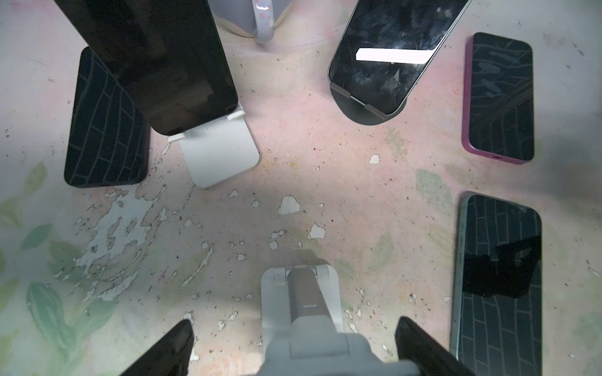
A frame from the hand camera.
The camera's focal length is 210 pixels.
Q: Determine whether the phone seen at (498, 131) is wider than 200 millimeters. Format: JSON
A: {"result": false}
Q: I need the actual distance from the white stand seen at (220, 153) to the phone seen at (498, 131), not the on-screen one. Report lengths in millimetres. Roughly is fine. Format: JSON
A: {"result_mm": 291}
